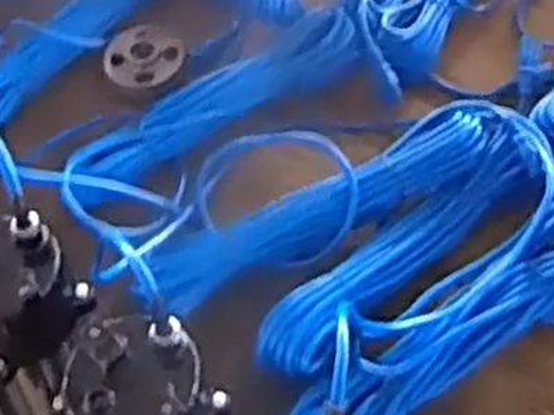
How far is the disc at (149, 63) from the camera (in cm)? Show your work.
Edge pixels: (102, 58), (186, 58)
Actual size ≈ 9.3 cm
Size in the image = 186 - 102 = 84 px
Focal length ≈ 960 px
Distance from the camera = focal length * actual size / size in the image = 960 * 9.3 / 84 = 106.3 cm
